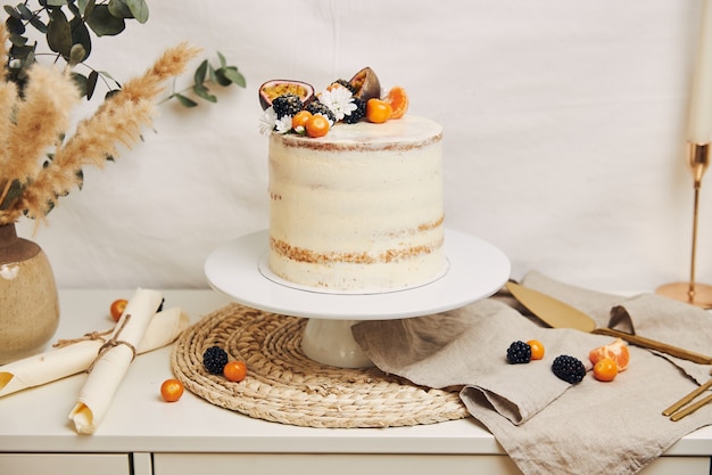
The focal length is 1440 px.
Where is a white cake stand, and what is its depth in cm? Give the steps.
Position in the image: (350, 306)
Opposite edges: (212, 286), (505, 281)
Apparent size = √((505 - 212)² + (286 - 281)²) = 293 px
Real size ≈ 28.1 cm
Distance from the camera = focal length · real size / apparent size = 1440 · 28.1 / 293 = 138.1 cm
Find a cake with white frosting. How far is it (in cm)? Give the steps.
Position in the image: (357, 206)
Opposite edges: (268, 250), (441, 170)
Apparent size = √((441 - 268)² + (250 - 170)²) = 191 px
Real size ≈ 17.7 cm
Distance from the camera = focal length · real size / apparent size = 1440 · 17.7 / 191 = 133.4 cm
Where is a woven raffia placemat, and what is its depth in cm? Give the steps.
Position in the image: (298, 377)
Opposite edges: (175, 345), (466, 416)
Apparent size = √((466 - 175)² + (416 - 345)²) = 300 px
Real size ≈ 28.4 cm
Distance from the camera = focal length · real size / apparent size = 1440 · 28.4 / 300 = 136.3 cm
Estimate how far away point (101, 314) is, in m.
1.559
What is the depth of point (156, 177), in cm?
163.3
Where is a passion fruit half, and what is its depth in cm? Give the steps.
Position in the image: (283, 89)
Opposite edges: (259, 93), (313, 88)
Apparent size = √((313 - 259)² + (93 - 88)²) = 54 px
Real size ≈ 5.4 cm
Distance from the camera = focal length · real size / apparent size = 1440 · 5.4 / 54 = 144.0 cm
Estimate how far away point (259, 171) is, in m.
1.624
